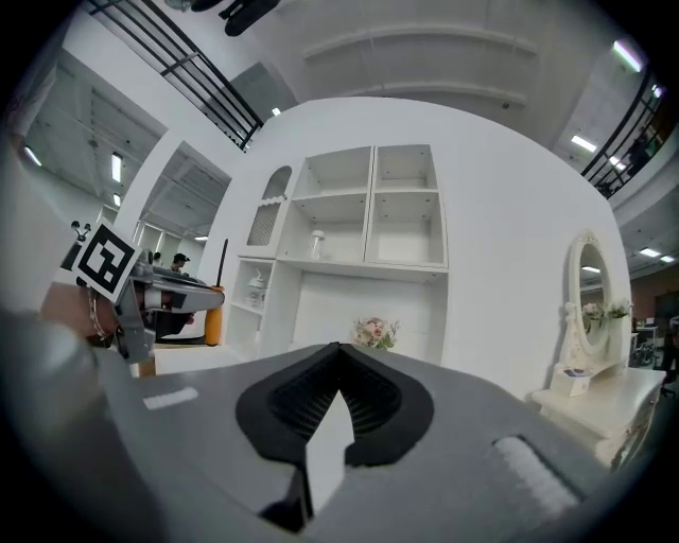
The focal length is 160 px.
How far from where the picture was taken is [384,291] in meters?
0.728

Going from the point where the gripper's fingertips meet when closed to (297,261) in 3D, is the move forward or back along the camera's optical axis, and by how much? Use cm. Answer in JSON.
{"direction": "forward", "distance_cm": 54.0}

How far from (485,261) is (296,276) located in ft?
3.044

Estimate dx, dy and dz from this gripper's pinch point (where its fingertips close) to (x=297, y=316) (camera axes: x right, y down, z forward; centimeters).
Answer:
(-22.6, 21.7, 74.4)

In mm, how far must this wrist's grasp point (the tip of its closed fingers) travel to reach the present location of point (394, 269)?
463

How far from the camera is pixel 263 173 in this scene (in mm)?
1327

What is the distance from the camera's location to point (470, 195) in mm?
661

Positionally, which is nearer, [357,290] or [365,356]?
[365,356]

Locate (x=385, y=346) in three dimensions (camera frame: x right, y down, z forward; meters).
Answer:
(0.158, 0.271, 0.509)

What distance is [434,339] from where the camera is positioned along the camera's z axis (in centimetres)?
50.1

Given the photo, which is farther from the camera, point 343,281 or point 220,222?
point 220,222

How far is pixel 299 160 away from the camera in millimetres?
797

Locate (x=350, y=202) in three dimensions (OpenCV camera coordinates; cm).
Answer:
(4.9, -29.7, 69.0)

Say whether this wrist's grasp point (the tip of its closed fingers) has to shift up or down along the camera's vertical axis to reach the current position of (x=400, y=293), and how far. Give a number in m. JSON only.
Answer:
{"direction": "down", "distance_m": 0.063}

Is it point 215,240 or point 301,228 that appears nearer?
point 301,228

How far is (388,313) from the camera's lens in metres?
0.697

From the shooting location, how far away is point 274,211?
75.3 cm

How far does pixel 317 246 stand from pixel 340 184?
20.70 inches

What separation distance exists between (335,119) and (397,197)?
1315mm

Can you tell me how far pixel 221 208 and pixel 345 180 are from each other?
1472mm

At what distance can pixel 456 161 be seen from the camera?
2.379 ft

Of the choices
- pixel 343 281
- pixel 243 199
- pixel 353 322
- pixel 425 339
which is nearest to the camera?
pixel 425 339

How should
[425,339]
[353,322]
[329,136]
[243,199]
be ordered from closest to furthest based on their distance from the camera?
[425,339]
[353,322]
[329,136]
[243,199]

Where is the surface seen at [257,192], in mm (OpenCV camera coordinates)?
(-737, -676, 1266)

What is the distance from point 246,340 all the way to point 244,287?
1.059 feet

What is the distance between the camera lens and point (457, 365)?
518mm

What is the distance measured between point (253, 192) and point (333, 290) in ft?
4.002
